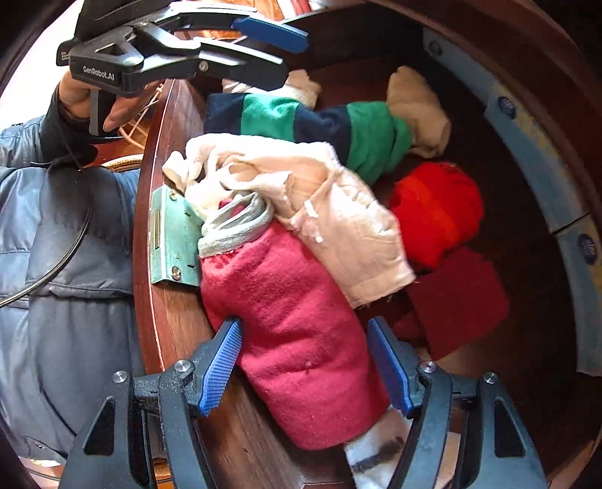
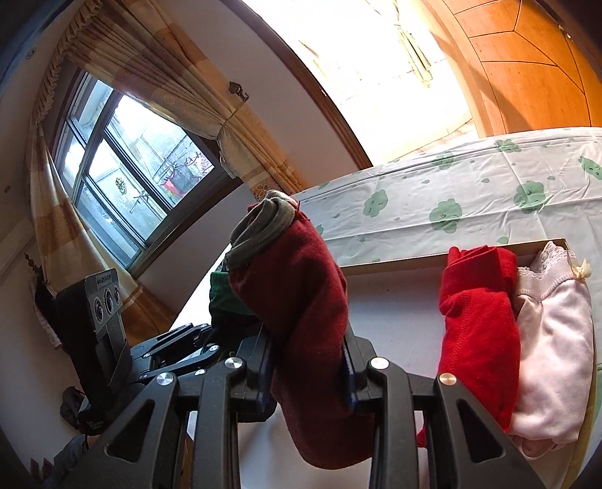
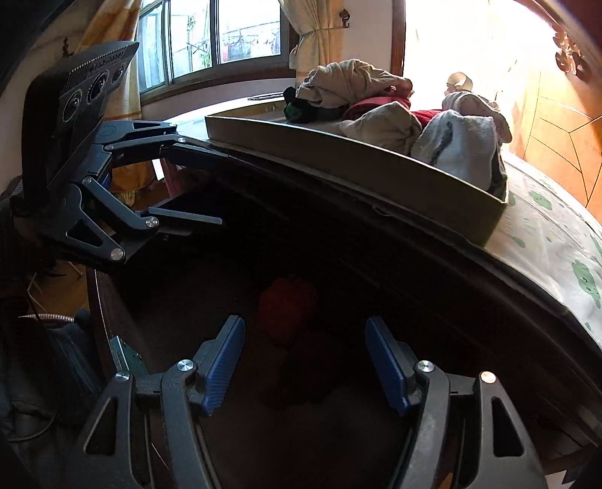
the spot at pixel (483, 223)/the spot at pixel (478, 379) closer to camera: The spot at pixel (478, 379)
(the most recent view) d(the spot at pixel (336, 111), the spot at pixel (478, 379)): 12 inches
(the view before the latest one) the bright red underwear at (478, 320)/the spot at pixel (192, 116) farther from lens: The spot at pixel (192, 116)
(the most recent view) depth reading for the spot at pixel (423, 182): 4 inches
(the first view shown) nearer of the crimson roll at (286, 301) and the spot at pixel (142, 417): The spot at pixel (142, 417)
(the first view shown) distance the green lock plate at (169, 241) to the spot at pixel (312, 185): 3 inches
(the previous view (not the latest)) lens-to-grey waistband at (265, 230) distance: 3 inches
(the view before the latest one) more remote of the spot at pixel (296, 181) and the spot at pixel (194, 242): The spot at pixel (194, 242)
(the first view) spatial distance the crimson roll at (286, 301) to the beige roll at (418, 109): 6 inches
